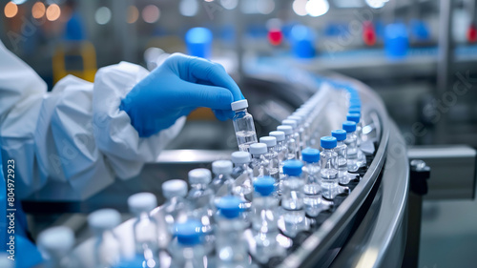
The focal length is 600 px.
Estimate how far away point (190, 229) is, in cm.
39.4
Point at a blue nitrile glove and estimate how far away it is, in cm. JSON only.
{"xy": [179, 93], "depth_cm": 65.2}
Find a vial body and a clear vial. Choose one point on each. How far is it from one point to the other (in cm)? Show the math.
Vial body: at (312, 189), depth ~ 50.2 cm
Clear vial: at (265, 220), depth ~ 46.5 cm
Gap in the image plane ~ 4.6 cm
Depth gap = 50.2 - 46.5 = 3.7 cm
Total distance = sqrt(gap in the image plane**2 + depth gap**2) = sqrt(4.6**2 + 3.7**2) = 5.9 cm
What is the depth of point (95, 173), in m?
0.722
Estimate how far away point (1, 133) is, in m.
0.675
